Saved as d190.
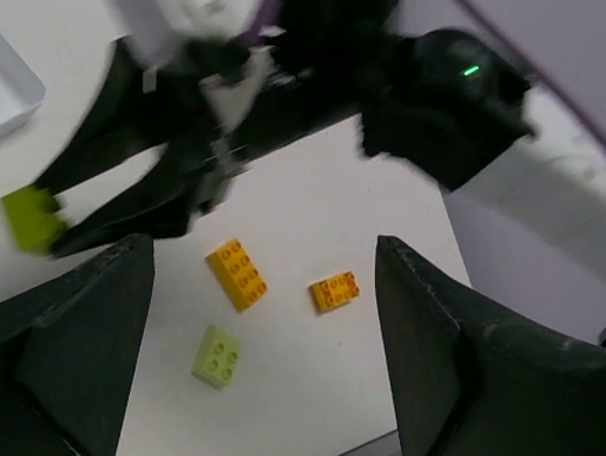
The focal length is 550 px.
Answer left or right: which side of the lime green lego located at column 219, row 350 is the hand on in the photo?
Right.
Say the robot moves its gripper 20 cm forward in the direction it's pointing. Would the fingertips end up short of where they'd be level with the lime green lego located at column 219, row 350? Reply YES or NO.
NO.
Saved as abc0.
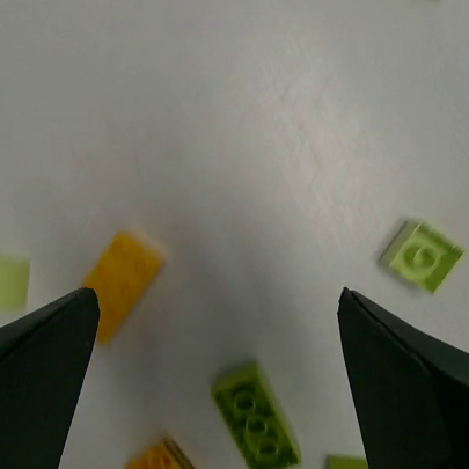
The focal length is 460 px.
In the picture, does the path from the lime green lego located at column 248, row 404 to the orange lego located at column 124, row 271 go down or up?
Up.
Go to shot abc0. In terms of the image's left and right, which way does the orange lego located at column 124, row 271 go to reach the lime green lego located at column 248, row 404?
Right.
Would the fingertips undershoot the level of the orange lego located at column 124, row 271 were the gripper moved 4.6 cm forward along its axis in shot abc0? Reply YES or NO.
YES.
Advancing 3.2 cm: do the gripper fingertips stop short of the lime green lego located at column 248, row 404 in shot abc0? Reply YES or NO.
NO.
